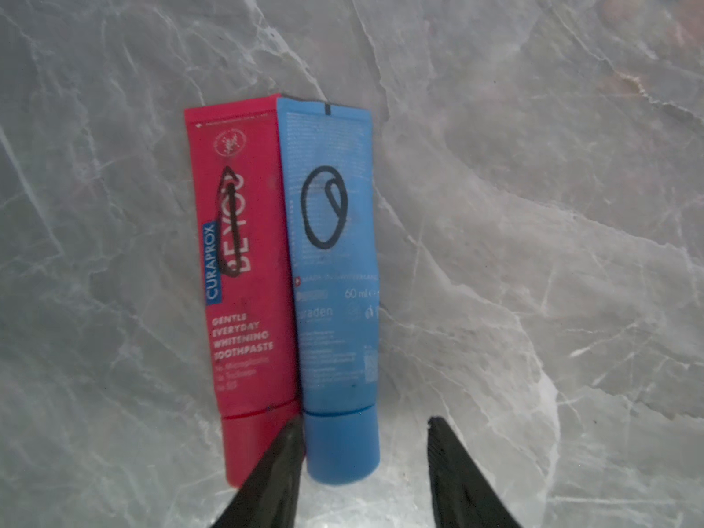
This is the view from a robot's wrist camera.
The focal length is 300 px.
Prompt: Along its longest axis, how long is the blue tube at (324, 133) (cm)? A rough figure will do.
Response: 15 centimetres

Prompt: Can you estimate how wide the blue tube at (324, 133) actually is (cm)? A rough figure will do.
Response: 3 centimetres

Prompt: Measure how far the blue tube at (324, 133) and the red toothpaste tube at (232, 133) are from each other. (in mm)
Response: 42 millimetres

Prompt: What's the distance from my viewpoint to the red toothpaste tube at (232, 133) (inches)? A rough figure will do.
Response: 5 inches

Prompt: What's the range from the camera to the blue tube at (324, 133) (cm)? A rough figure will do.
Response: 13 centimetres

